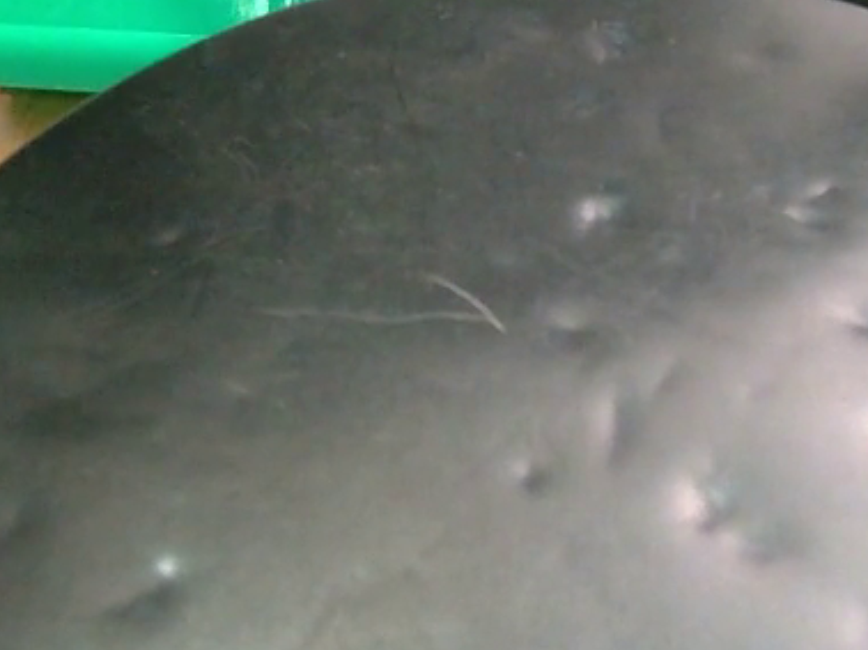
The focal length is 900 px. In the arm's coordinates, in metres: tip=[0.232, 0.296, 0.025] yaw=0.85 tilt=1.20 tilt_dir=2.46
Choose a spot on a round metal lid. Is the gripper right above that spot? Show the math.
Round metal lid: pixel (549, 389)
Going straight down, the gripper lands at: (578, 586)
Gap right in the picture ≈ 0.005 m (as if seen from straight overhead; perspective puts the point's pixel left of the landing spot)
Gap up in the picture ≈ -0.014 m (as if seen from straight overhead; perspective puts the point's pixel above the landing spot)
Picture right, in the arm's axes = (cos(yaw), sin(yaw)) = (cos(0.85), sin(0.85)) = (0.660, 0.751)
Picture up, in the arm's axes = (-sin(yaw), cos(yaw)) = (-0.751, 0.660)
Move = gap right × picture right + gap up × picture up = 0.005 × (0.660, 0.751) + (-0.014) × (-0.751, 0.660) = (0.014, -0.005) m
Goal = tip + move = (0.232, 0.296) + (0.014, -0.005) = (0.246, 0.291) m
Length of the move = √(0.014² + (-0.005)²) = 0.015 m
Lined up (within 0.02 m)? 0.015 < 0.02, so yes
